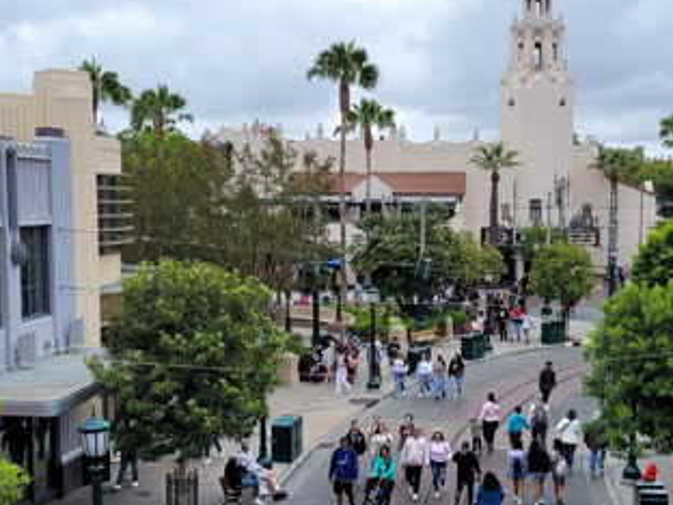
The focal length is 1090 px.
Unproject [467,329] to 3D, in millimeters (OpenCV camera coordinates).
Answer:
(5627, 3300, 46694)

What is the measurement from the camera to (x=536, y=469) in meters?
19.8

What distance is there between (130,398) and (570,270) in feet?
111

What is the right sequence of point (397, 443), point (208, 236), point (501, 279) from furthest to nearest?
1. point (501, 279)
2. point (208, 236)
3. point (397, 443)

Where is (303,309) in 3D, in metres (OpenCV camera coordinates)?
(-1.57, 2.73, 52.15)

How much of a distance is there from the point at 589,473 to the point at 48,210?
1241cm

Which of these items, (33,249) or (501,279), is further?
(501,279)

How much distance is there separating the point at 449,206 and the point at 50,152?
53.8 metres

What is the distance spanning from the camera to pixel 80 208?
2273 cm

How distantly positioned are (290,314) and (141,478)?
1024 inches

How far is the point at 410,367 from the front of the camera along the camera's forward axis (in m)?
37.0

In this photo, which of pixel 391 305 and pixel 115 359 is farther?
pixel 391 305

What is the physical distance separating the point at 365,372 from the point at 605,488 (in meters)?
16.1

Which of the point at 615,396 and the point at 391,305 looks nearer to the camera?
the point at 615,396

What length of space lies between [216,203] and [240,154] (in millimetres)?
5549

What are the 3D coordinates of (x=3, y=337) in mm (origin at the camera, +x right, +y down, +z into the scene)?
(-5846, 1520, 19744)

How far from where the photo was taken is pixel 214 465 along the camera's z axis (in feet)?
78.1

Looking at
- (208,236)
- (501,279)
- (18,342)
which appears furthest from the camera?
(501,279)

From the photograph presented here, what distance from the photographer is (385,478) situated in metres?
19.0

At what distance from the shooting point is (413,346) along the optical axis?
39738 millimetres

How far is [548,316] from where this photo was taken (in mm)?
52602

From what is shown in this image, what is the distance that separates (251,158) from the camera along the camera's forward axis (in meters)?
47.1

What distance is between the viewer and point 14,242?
65.6ft
